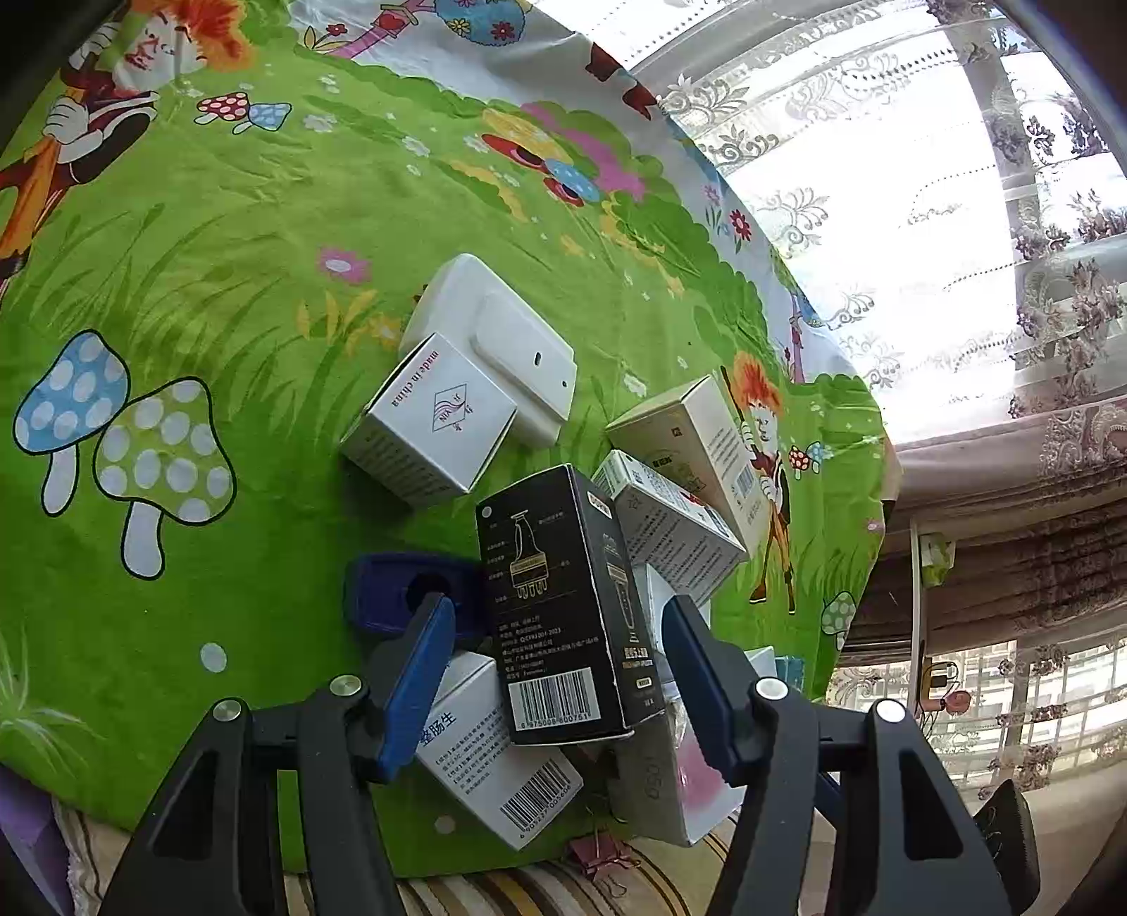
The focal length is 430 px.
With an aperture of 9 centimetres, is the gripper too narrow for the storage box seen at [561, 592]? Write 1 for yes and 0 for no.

0

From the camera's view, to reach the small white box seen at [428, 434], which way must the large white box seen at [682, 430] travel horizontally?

left

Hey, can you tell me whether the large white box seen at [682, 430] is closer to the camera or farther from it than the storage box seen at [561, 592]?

farther

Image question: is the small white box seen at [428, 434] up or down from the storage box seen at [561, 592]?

up

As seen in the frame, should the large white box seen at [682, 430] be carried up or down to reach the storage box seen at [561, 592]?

down

